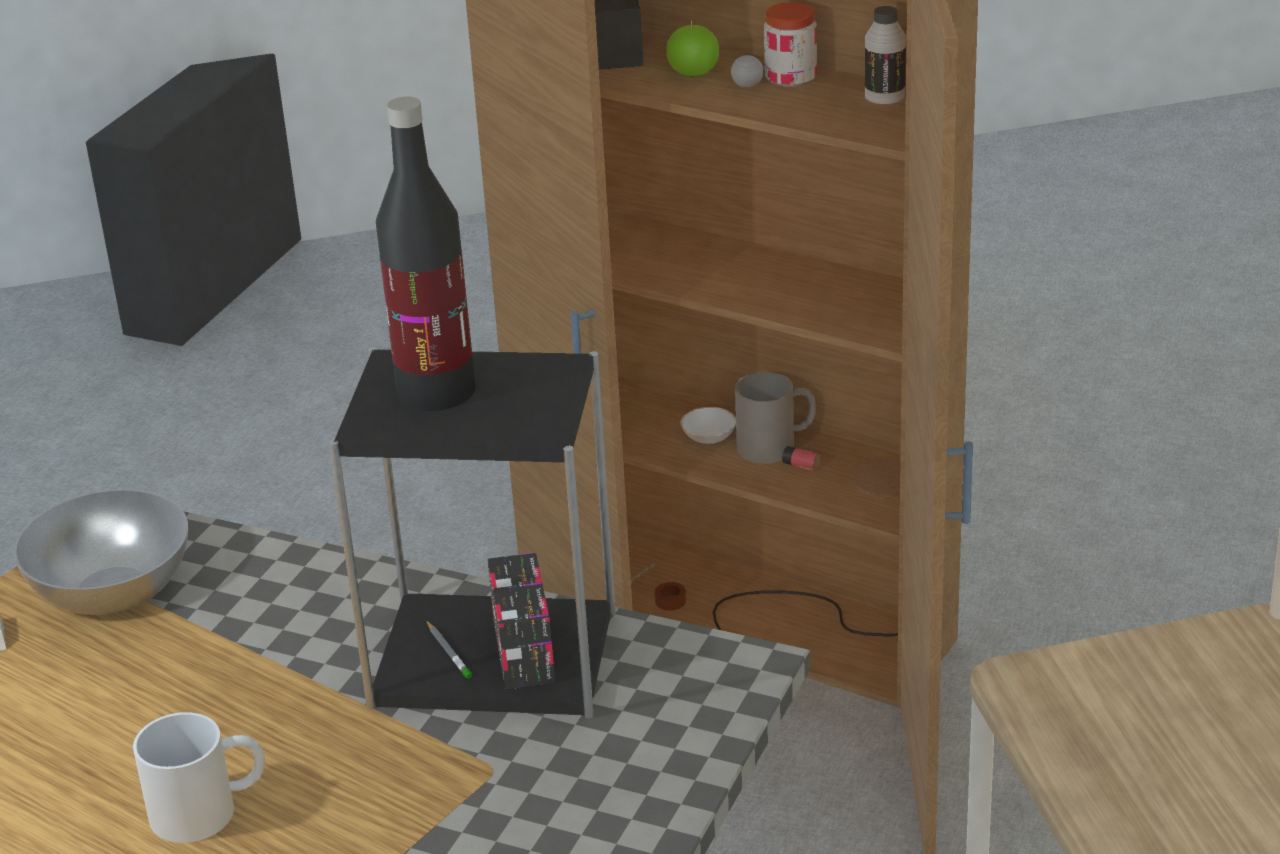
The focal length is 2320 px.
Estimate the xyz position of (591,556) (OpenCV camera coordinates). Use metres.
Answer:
(-0.071, 0.190, 3.401)

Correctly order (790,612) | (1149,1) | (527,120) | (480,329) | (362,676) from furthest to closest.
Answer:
(1149,1)
(480,329)
(790,612)
(527,120)
(362,676)

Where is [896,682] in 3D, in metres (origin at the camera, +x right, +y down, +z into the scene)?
(0.379, 0.377, 3.427)

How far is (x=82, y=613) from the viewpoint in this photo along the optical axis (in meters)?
2.459

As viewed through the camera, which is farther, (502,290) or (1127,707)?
(502,290)

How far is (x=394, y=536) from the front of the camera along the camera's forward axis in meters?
2.424

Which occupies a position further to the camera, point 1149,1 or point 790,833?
point 1149,1

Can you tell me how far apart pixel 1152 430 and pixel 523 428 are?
206.6cm

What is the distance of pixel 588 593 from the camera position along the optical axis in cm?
345.6

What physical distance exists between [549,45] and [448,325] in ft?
2.983

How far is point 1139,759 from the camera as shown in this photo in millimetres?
2591

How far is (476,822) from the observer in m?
2.185

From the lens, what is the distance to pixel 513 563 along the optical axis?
7.748ft

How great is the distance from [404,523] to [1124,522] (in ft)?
3.873

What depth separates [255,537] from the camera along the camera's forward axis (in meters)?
2.598

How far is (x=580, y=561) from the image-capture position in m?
2.202

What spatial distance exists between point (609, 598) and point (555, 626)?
6.7cm
